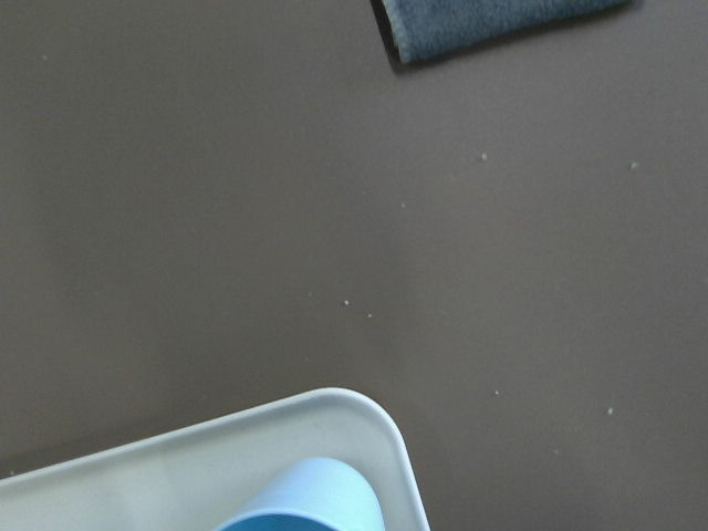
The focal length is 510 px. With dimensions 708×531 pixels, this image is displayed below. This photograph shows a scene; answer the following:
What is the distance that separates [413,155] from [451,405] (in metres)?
0.12

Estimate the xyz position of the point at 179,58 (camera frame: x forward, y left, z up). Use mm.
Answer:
(260, 89, 105)

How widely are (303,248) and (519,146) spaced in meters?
0.12

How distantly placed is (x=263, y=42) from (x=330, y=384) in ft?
0.57

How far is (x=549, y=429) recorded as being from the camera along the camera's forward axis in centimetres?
24.0

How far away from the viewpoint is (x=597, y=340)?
0.24 m

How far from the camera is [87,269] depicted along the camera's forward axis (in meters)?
0.26

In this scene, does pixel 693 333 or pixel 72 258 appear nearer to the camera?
pixel 693 333

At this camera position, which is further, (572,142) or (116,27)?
(116,27)

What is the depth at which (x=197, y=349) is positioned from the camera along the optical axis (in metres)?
0.25

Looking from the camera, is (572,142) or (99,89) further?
(99,89)

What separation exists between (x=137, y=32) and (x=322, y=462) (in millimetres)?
234

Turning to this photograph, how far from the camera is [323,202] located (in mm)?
252

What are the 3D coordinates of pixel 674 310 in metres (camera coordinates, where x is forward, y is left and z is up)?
(0.237, -0.148, -0.022)

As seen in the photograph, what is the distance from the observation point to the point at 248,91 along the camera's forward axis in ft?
0.84

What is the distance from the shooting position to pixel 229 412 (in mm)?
252

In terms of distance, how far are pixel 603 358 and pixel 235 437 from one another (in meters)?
0.18

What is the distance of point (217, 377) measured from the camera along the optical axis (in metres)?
0.25

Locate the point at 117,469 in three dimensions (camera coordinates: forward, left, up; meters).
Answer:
(0.253, 0.118, -0.102)

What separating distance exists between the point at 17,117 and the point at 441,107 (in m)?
0.22

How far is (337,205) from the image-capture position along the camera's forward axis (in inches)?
9.89
